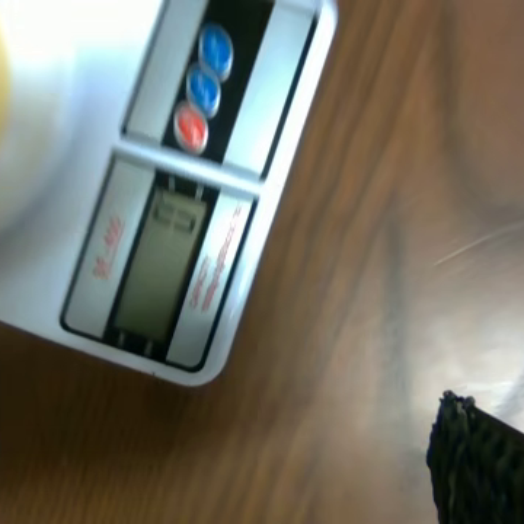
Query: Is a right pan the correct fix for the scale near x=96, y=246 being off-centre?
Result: no
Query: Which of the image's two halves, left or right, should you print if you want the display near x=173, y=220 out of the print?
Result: right
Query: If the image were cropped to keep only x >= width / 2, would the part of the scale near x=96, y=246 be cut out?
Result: yes
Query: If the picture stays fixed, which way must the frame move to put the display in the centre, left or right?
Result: left
